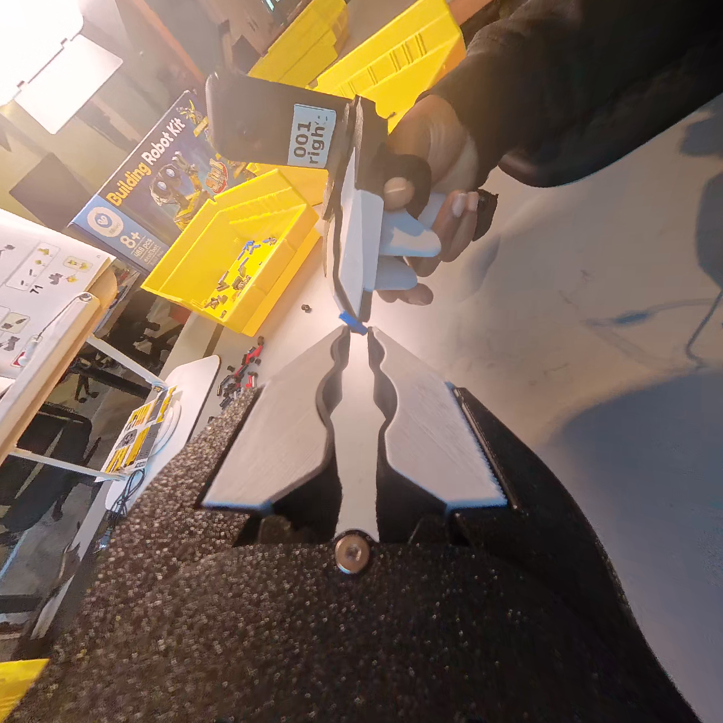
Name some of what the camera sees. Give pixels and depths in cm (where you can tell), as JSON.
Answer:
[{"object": "pin", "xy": [354, 323]}, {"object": "yellow parts bin", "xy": [218, 282], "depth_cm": 58.3}]

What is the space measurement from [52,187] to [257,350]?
470 millimetres

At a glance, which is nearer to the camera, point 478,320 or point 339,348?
point 339,348

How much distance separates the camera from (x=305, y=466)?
0.234 feet

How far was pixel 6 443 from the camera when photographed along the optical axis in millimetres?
286

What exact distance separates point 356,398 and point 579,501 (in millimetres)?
166

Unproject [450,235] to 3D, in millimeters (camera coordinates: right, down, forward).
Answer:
(63, -88, 214)

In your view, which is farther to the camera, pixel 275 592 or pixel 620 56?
pixel 620 56

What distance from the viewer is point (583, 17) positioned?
199 millimetres

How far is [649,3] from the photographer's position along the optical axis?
0.193 metres

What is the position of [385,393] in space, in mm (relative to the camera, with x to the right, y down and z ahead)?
(8, 11, 103)

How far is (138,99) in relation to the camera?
1.773 feet

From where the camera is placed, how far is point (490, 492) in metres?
0.066

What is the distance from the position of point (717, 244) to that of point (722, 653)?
19.2 cm

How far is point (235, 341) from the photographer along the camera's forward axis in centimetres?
45.6

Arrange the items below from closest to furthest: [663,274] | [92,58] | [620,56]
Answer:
[663,274]
[620,56]
[92,58]

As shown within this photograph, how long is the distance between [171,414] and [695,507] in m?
0.516

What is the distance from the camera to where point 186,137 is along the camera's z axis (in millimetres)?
564
